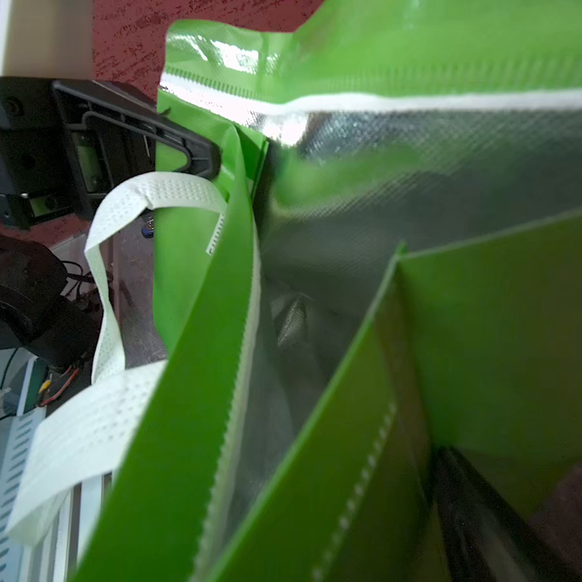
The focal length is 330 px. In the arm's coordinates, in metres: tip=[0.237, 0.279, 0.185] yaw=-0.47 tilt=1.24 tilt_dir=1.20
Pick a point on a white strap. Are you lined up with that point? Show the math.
White strap: at (151, 190)
Going straight down, the gripper lands at: (393, 557)
Offset right in the picture ≈ -0.062 m
Offset up in the picture ≈ 0.086 m
Picture right, in the arm's axes = (cos(yaw), sin(yaw)) = (cos(-0.47), sin(-0.47)) = (0.892, -0.453)
Picture up, in the arm's axes = (-sin(yaw), cos(yaw)) = (0.453, 0.892)
Move = offset right × picture right + offset up × picture up = -0.062 × (0.892, -0.453) + 0.086 × (0.453, 0.892) = (-0.016, 0.105) m
Target = tip + move = (0.237, 0.279) + (-0.016, 0.105) = (0.221, 0.384) m
Distance to move = √((-0.016)² + 0.105²) = 0.106 m
Lined up (within 0.02 m)? 0.106 ≥ 0.02, so no
